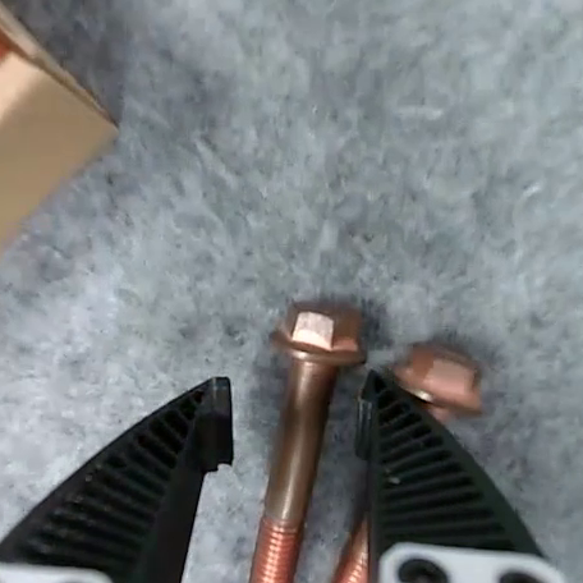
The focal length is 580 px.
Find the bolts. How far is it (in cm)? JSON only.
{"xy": [302, 422], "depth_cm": 12.5}
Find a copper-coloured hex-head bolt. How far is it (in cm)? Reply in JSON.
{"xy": [311, 335], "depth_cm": 12.1}
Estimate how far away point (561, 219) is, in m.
0.12
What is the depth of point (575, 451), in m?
0.12
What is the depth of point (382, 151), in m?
0.12
